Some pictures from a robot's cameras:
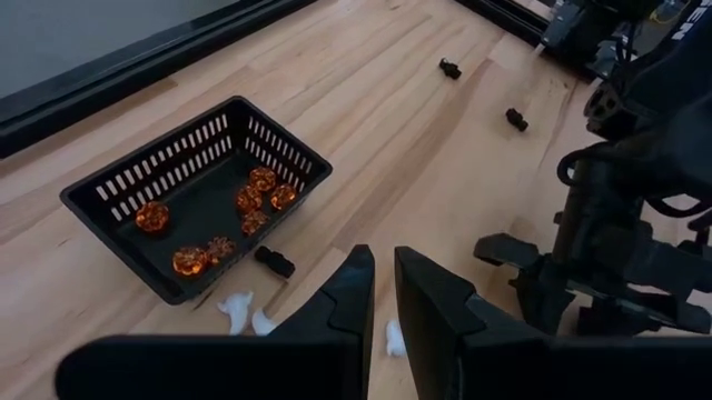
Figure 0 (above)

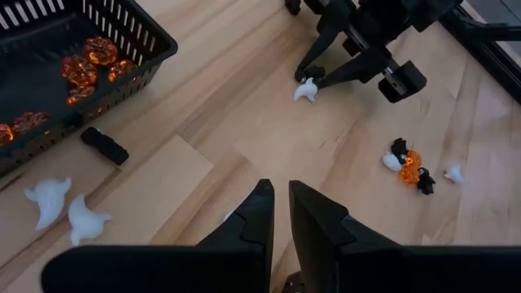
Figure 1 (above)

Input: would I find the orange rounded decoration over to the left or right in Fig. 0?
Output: Left.
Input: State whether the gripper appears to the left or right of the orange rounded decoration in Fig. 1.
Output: Right.
